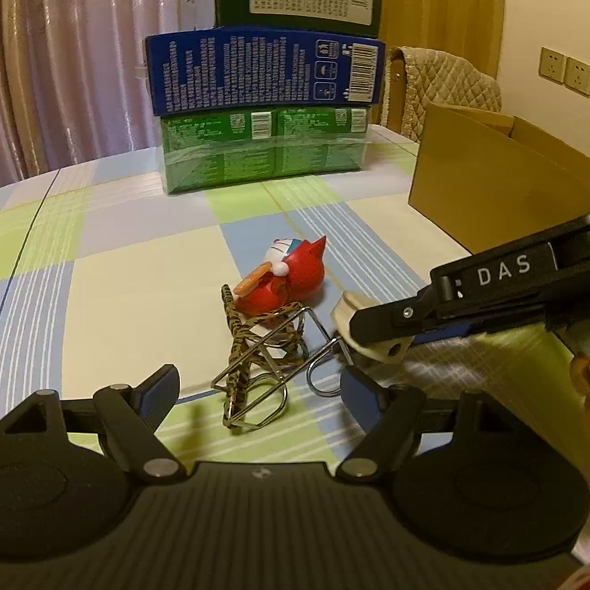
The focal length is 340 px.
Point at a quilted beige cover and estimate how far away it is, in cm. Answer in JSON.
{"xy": [439, 76], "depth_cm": 55.6}
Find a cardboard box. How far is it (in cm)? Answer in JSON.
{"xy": [494, 181], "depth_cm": 24.7}
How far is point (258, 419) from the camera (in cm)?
18.4
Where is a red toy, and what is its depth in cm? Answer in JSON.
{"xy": [290, 273], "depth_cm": 22.1}
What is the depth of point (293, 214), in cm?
34.8
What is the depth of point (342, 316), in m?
0.192
